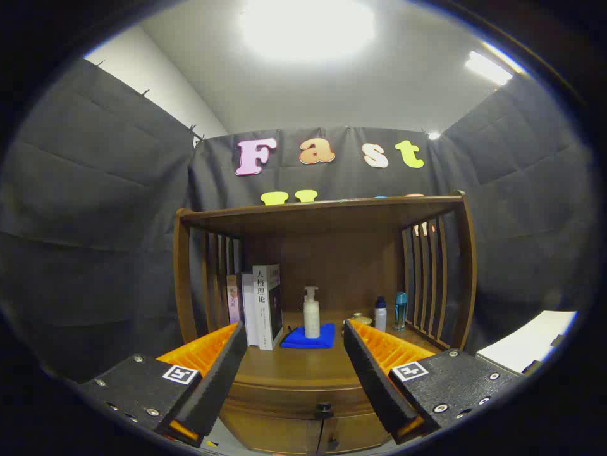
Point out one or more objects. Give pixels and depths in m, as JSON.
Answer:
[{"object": "white ceiling", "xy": [324, 95], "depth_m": 1.945}]

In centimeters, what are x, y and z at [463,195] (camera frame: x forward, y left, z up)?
(30.2, -30.4, 7.4)

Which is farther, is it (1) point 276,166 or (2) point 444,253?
(1) point 276,166

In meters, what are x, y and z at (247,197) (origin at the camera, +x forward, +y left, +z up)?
(1.165, 0.323, 0.203)

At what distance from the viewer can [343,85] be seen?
5.694ft

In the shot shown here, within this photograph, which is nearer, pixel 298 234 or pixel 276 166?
pixel 298 234

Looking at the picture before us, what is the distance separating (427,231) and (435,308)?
22.1 cm

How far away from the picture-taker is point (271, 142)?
1.280 metres

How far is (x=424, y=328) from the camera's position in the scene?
42.1 cm

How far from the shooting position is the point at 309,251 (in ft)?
2.155

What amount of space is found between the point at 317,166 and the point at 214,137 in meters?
0.815

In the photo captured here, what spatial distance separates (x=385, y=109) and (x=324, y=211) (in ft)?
8.357

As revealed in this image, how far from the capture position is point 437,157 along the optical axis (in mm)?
1206

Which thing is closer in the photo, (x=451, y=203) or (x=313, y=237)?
(x=451, y=203)

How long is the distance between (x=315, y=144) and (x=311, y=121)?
1.502 meters

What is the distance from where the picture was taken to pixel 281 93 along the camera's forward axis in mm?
1910

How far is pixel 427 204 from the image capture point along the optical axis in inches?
13.02

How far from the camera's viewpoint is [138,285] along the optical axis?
0.675m
